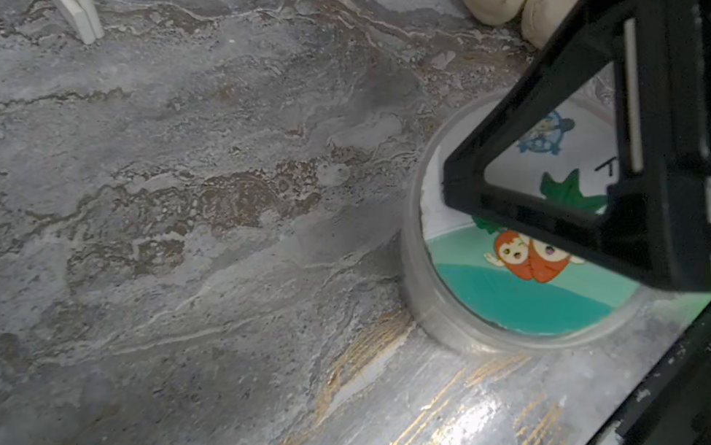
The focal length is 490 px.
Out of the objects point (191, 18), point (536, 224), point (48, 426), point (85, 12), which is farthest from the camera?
point (191, 18)

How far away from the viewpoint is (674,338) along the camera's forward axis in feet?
0.871

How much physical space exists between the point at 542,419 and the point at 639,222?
141 millimetres

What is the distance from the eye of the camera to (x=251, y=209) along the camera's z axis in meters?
0.234

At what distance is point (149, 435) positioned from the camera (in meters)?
0.198

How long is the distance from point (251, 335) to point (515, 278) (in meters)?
0.116

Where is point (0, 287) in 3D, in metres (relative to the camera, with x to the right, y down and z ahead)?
(-0.150, 0.026, 0.201)

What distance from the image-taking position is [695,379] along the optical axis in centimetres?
25.0

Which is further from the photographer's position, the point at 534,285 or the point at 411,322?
the point at 411,322

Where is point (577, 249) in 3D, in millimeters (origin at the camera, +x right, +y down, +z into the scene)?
(65, 8, 146)

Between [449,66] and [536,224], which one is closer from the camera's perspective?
[536,224]

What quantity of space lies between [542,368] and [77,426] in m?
0.215

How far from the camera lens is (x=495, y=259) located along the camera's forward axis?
0.178 m

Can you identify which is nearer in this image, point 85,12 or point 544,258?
point 544,258

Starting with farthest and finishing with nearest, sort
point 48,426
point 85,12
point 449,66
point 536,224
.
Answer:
1. point 449,66
2. point 85,12
3. point 48,426
4. point 536,224

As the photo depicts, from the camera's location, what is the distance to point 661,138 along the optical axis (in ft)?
0.381

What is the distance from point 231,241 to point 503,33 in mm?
194

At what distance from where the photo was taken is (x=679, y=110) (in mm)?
114

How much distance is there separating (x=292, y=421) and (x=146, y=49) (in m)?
0.180

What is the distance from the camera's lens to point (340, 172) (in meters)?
0.249

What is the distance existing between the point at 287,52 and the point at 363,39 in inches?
1.67

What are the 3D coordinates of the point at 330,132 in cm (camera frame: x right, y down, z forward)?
(-1.3, -4.2, 25.4)

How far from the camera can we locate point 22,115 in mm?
222
